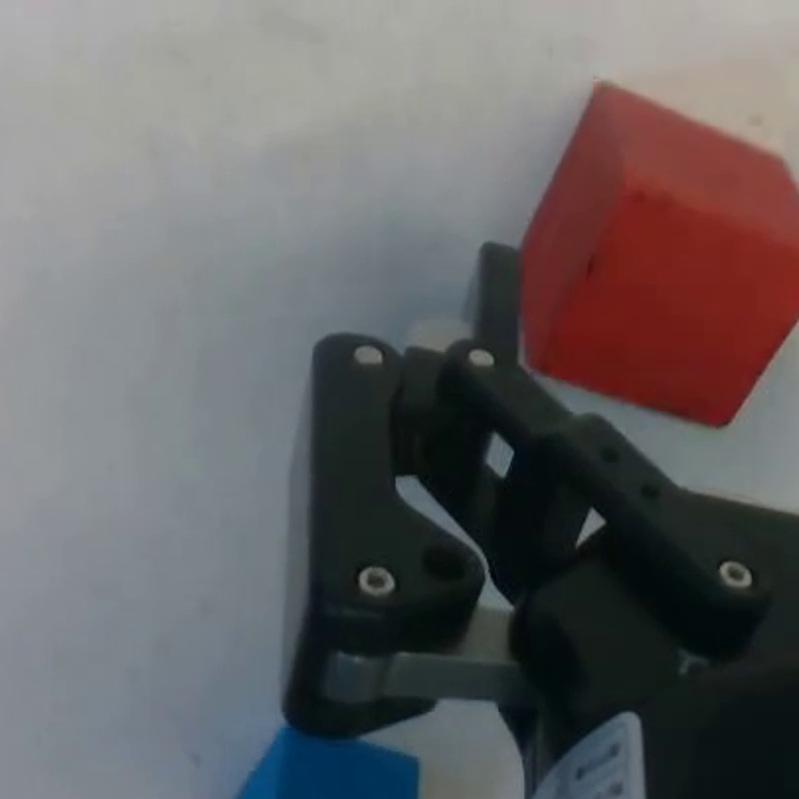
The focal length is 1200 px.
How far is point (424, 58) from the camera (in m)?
0.265
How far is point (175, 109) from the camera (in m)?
0.267
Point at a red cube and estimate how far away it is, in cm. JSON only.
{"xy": [671, 256], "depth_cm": 24.2}
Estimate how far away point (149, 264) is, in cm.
28.9
